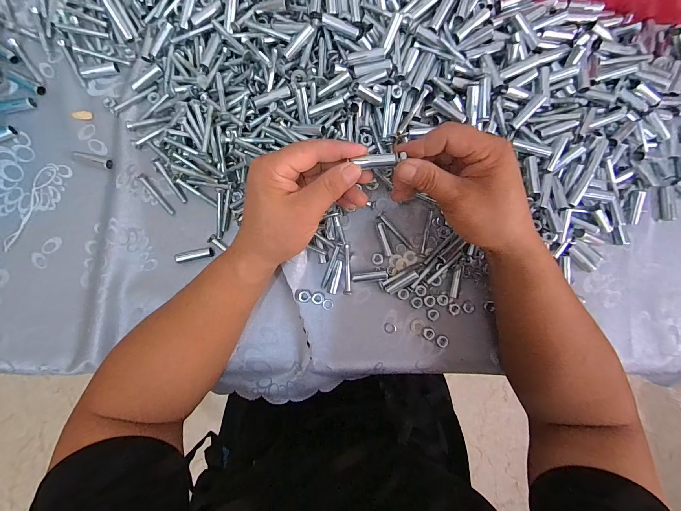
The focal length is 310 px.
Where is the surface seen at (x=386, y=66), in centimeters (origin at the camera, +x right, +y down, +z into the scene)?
(4.7, -19.5, 32.3)

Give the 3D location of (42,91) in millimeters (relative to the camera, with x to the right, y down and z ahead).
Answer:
(-336, -185, 353)

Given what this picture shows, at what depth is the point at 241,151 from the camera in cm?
33.4

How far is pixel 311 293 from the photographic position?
13.89 inches

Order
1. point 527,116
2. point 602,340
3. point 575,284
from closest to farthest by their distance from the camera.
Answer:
point 602,340
point 527,116
point 575,284

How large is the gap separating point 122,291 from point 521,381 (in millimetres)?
440

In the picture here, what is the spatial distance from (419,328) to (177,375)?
0.25 metres

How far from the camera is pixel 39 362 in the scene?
0.35 m

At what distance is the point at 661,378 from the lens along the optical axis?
1.256ft

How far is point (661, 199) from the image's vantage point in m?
0.37

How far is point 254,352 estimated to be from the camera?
352mm

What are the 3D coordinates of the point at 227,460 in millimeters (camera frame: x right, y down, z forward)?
(-189, 342, 521)

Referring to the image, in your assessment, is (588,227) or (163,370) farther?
(588,227)

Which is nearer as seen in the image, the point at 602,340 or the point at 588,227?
the point at 602,340

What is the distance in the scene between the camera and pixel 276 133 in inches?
12.95

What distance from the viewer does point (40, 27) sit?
355mm

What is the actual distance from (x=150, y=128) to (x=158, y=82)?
0.05 m

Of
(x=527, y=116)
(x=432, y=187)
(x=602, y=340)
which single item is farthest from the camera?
(x=527, y=116)

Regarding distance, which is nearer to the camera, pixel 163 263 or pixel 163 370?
pixel 163 370

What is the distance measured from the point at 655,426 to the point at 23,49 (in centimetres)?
196.6

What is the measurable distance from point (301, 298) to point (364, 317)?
75mm

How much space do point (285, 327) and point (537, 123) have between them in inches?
14.18

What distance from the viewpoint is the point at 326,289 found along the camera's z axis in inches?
13.90
